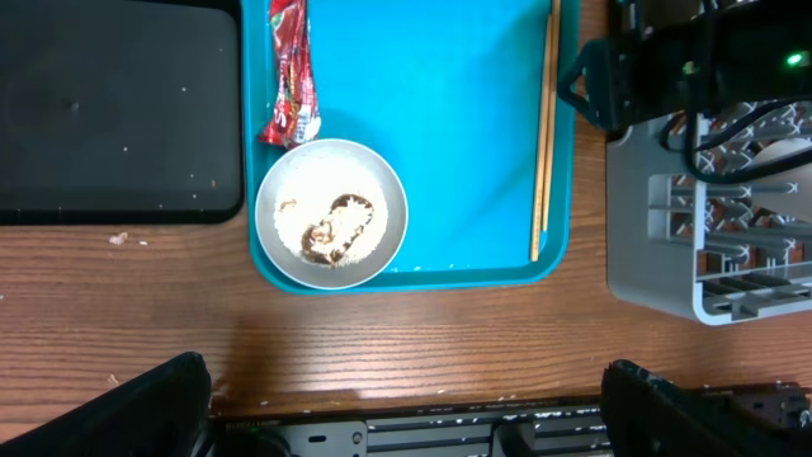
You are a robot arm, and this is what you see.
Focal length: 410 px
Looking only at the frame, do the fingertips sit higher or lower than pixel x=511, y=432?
Higher
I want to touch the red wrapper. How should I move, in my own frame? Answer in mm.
Left: 88 mm; up: 3 mm; forward: 247 mm
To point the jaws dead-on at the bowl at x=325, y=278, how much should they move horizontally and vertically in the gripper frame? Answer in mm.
Left: 67 mm; down: 114 mm
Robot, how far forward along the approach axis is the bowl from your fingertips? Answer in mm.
About 218 mm
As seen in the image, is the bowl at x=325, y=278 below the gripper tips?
No
